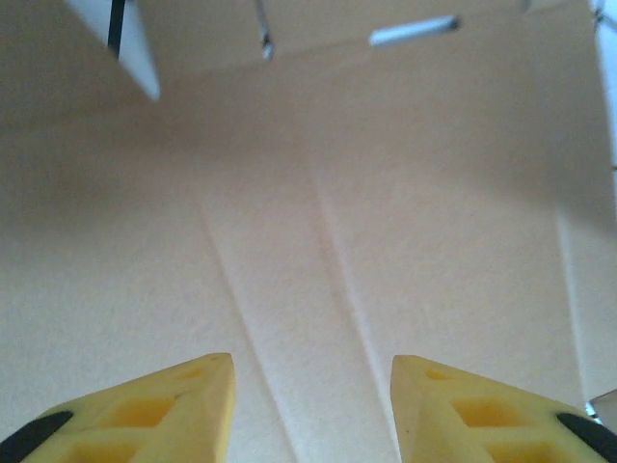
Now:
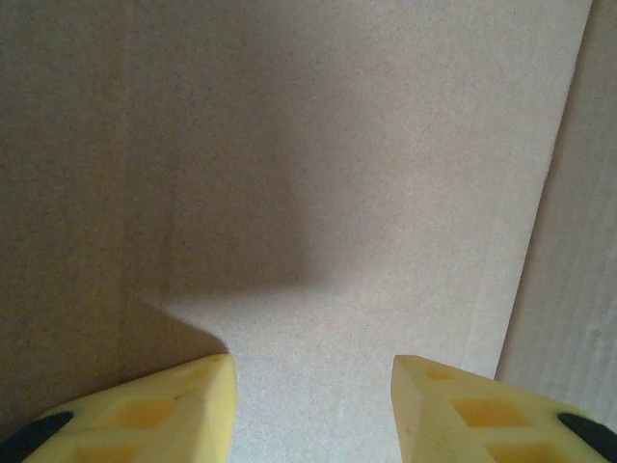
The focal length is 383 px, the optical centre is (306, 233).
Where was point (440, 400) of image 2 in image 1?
on the gripper
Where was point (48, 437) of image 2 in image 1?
on the gripper
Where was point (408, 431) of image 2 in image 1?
on the gripper
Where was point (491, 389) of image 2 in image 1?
on the gripper
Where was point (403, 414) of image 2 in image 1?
on the gripper
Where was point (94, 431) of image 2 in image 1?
on the gripper
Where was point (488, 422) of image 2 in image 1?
on the gripper
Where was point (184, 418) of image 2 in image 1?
on the gripper
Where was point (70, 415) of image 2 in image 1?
on the gripper
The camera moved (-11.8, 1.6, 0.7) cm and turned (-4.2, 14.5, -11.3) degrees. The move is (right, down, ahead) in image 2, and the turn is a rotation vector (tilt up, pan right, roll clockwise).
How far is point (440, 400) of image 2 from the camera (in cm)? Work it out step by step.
Match in image 1: it moves with the camera, so can't triangulate
Estimated depth ≈ 6.8 cm
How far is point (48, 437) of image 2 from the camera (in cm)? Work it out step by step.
Match in image 1: it moves with the camera, so can't triangulate
Estimated depth ≈ 5.8 cm
